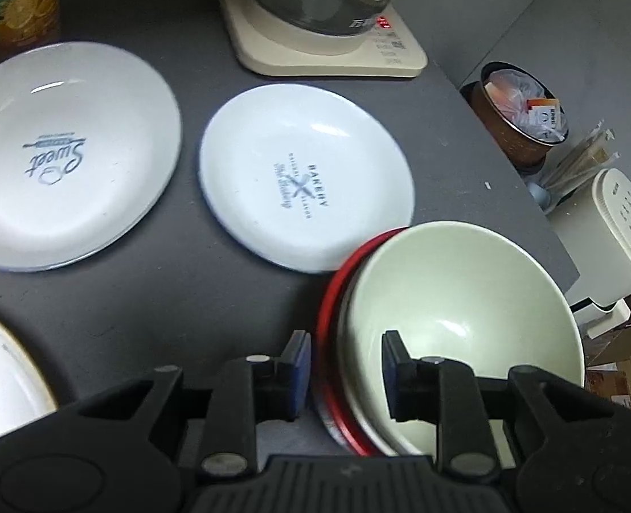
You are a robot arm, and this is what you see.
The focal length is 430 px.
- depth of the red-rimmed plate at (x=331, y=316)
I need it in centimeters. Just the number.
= 21.3
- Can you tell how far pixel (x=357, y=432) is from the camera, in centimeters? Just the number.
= 18.8
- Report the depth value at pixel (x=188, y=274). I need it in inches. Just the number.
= 11.3
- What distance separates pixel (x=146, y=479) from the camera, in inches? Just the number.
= 2.2
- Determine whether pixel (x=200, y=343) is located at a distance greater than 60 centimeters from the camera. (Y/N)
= N
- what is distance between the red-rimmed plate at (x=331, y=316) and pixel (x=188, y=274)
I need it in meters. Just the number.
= 0.122
